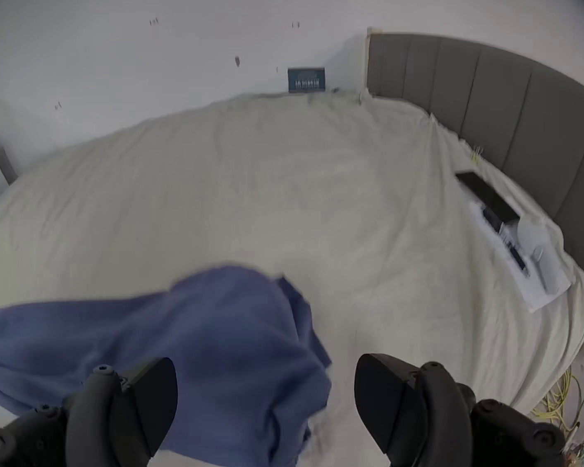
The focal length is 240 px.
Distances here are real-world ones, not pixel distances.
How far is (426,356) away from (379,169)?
0.315 m

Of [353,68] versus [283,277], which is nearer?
[283,277]

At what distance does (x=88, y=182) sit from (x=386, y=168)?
686 mm

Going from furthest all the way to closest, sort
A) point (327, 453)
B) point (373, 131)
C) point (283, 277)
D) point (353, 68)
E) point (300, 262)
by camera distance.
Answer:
point (353, 68) → point (373, 131) → point (300, 262) → point (283, 277) → point (327, 453)

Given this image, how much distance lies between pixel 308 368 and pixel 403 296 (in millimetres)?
131

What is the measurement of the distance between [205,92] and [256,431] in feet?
3.948

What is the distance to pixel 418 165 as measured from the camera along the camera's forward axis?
1.342 feet

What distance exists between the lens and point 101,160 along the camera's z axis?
0.536 meters

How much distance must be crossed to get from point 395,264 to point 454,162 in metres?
0.332

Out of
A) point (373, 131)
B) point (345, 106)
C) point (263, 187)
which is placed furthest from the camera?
point (345, 106)

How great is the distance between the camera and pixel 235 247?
283 millimetres

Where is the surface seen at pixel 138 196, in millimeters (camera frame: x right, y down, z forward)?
(-280, -73, 370)

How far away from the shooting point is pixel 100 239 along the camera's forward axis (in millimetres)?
296

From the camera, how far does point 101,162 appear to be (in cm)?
52.6

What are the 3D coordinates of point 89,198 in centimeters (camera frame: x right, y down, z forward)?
(-43.7, -8.7, 38.3)

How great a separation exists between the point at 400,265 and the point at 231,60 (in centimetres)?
109.4

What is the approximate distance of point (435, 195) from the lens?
1.136 ft

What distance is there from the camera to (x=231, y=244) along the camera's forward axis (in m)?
0.287

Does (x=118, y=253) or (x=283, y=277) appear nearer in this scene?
(x=283, y=277)

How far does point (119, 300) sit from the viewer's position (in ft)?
0.719

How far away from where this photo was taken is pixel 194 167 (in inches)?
16.88

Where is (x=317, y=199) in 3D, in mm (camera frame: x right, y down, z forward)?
(38, -50, 344)

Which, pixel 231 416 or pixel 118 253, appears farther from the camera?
pixel 118 253
